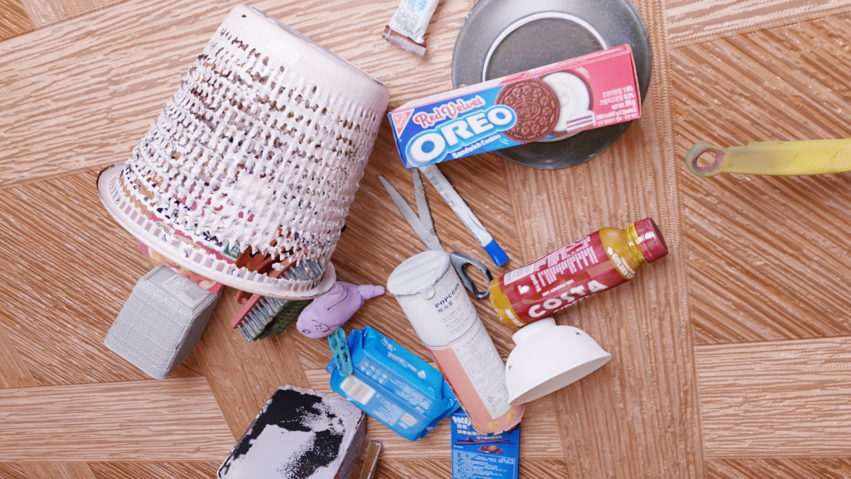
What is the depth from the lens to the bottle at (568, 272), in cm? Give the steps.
Opposite edges: (495, 309), (661, 232)
Real size across the line of sight ≈ 18.2 cm
Size in pixels = sqrt((661 - 495)^2 + (309 - 232)^2) = 183 px
Focal length ≈ 610 px
Depth = focal length * real size / size in pixels = 610 * 18.2 / 183 = 60.7 cm
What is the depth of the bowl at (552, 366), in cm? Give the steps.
Opposite edges: (508, 400), (610, 354)
Real size across the line of sight ≈ 11.9 cm
Size in pixels = sqrt((610 - 508)^2 + (400 - 354)^2) = 112 px
Depth = focal length * real size / size in pixels = 610 * 11.9 / 112 = 64.8 cm
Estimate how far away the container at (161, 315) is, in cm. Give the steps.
Opposite edges: (186, 278), (135, 366)
Real size across the line of sight ≈ 12.6 cm
Size in pixels = sqrt((186 - 135)^2 + (366 - 278)^2) = 102 px
Depth = focal length * real size / size in pixels = 610 * 12.6 / 102 = 75.4 cm
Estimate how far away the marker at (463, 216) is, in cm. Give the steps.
Opposite edges: (426, 166), (505, 263)
Real size across the line of sight ≈ 12.9 cm
Size in pixels = sqrt((505 - 426)^2 + (263 - 166)^2) = 125 px
Depth = focal length * real size / size in pixels = 610 * 12.9 / 125 = 63.0 cm
